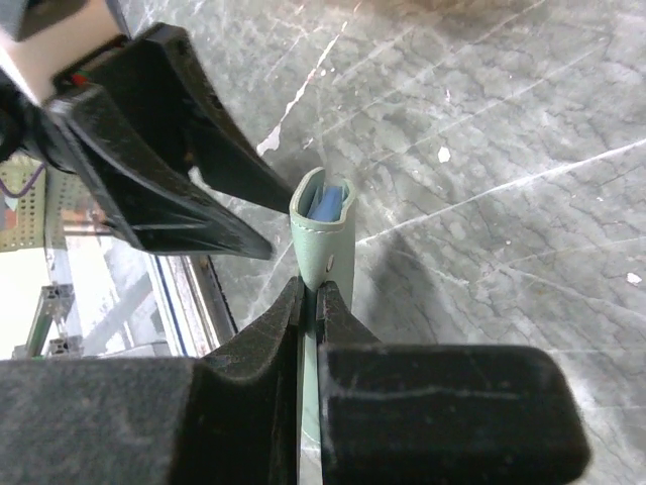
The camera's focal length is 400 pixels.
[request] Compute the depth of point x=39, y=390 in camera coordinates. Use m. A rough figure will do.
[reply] 0.03 metres
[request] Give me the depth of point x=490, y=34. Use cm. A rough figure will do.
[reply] 19 centimetres
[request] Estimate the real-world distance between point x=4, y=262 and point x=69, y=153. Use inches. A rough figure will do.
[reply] 57 inches
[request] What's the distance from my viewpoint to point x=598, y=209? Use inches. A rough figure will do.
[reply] 6 inches
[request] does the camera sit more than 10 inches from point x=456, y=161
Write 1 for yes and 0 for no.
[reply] 0
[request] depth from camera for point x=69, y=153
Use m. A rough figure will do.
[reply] 0.19 metres
